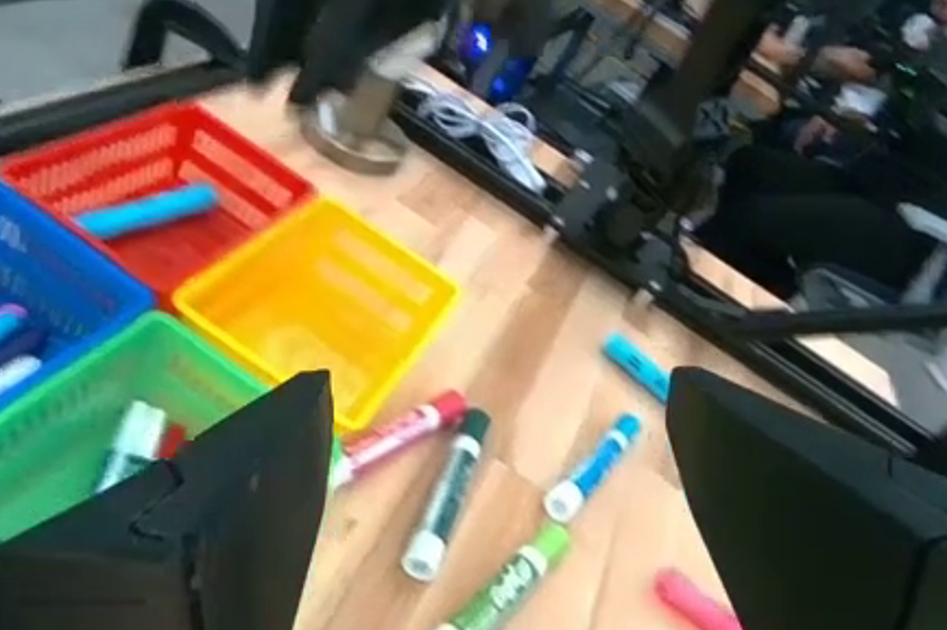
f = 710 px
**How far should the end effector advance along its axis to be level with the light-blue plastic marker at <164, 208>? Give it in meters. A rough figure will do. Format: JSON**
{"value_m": 0.34}

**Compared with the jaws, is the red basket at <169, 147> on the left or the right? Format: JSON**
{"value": "left"}

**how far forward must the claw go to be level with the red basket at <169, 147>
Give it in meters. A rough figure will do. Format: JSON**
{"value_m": 0.38}

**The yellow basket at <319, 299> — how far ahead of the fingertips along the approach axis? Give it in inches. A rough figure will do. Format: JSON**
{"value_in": 14}

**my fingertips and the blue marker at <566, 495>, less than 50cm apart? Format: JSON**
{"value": true}

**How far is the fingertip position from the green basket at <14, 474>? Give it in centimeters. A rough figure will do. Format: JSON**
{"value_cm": 27}

